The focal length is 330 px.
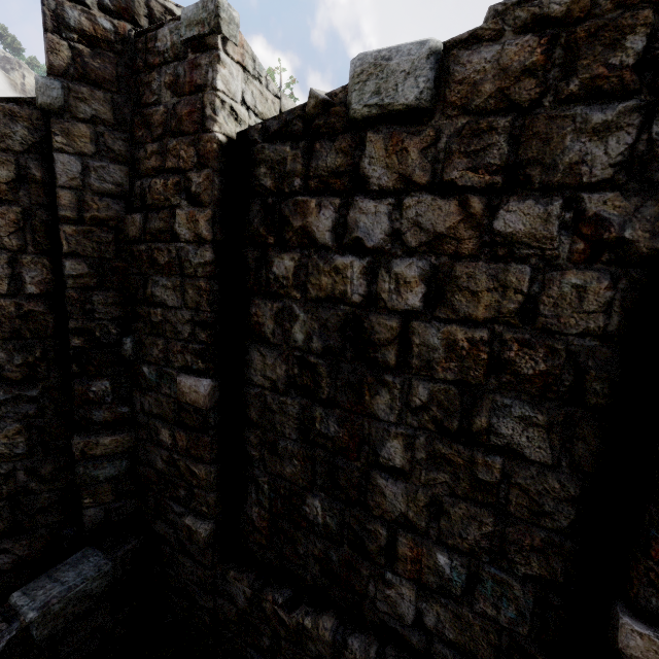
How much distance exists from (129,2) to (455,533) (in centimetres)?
576

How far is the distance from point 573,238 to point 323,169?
193 centimetres

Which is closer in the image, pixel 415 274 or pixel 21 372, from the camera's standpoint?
pixel 415 274

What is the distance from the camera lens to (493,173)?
89.5 inches

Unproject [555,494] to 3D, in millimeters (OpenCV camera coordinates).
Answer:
(1613, 1179, 2352)

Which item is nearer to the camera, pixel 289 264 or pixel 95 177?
pixel 289 264

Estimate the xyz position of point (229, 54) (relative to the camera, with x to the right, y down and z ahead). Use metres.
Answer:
(-0.91, -2.49, 2.97)

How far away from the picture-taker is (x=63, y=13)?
3027mm

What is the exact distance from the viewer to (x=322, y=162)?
2822 mm

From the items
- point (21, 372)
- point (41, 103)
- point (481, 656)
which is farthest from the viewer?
point (21, 372)

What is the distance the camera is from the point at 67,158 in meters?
3.25

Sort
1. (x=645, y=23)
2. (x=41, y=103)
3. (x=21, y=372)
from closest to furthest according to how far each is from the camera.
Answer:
(x=645, y=23)
(x=41, y=103)
(x=21, y=372)

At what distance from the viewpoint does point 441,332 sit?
2549 mm

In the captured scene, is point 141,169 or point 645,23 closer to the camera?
point 645,23

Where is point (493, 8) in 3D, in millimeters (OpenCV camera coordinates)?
(1110, -2167, 2227)

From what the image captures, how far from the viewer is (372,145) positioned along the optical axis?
8.61 feet

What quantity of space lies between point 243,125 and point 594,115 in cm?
286

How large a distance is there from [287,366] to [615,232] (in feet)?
8.72

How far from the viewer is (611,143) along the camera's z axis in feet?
6.52

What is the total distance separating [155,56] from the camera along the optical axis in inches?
125

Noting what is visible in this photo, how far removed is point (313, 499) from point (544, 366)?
2.44 meters

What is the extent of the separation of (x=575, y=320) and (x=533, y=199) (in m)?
0.85

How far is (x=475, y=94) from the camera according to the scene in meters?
2.27
